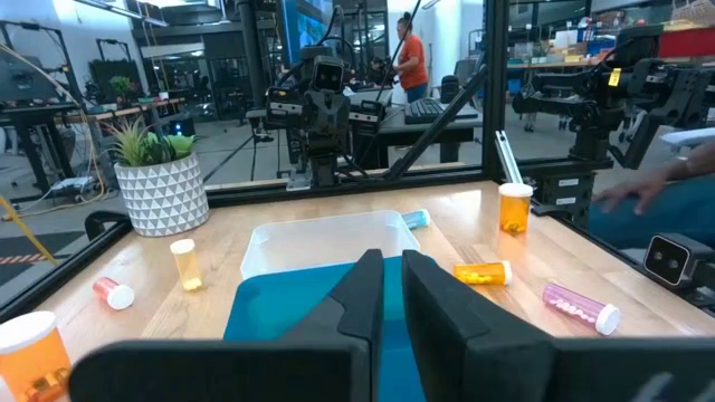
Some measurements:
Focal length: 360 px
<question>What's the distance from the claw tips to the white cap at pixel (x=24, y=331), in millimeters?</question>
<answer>343</answer>
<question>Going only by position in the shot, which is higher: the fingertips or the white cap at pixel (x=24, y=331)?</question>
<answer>the fingertips</answer>
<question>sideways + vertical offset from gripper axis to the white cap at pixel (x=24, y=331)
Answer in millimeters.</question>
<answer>left 281 / down 139</answer>
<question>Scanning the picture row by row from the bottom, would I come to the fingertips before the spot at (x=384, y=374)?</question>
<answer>no</answer>
